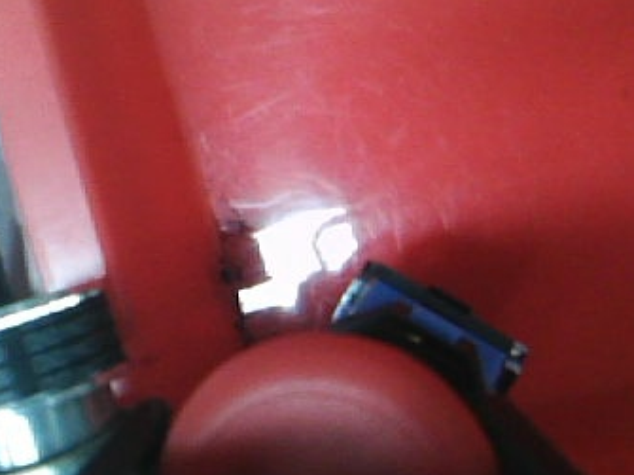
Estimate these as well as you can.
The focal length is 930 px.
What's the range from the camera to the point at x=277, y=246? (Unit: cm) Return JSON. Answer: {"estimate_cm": 18.4}
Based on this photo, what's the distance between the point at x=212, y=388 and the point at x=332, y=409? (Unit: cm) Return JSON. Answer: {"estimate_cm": 1.3}
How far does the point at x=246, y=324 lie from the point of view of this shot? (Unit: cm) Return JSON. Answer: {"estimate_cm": 18.5}
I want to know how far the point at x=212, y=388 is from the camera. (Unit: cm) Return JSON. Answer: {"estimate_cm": 9.6}
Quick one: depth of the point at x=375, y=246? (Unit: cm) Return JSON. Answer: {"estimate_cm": 18.2}
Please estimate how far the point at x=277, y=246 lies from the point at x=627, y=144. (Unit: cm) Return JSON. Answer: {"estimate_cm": 7.0}
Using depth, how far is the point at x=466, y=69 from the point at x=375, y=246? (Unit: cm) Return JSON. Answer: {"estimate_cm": 3.9}
